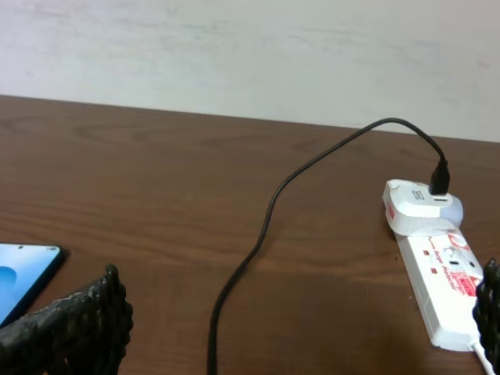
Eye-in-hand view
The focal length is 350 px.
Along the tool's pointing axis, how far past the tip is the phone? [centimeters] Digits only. 15.2
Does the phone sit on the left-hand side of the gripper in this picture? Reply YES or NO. YES
